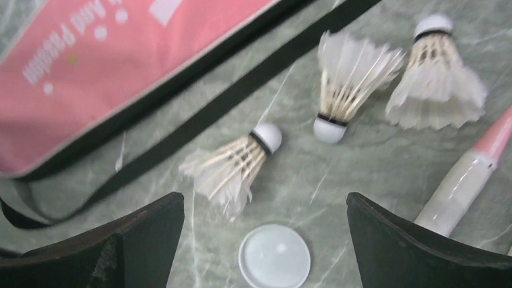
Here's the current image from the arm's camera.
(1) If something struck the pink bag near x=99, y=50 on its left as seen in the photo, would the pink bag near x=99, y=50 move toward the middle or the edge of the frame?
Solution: The middle
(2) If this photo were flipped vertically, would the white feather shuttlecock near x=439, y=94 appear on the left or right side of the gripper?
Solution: Right
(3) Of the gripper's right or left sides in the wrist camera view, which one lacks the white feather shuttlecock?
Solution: Left
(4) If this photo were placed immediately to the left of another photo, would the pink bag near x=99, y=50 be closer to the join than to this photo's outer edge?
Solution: No
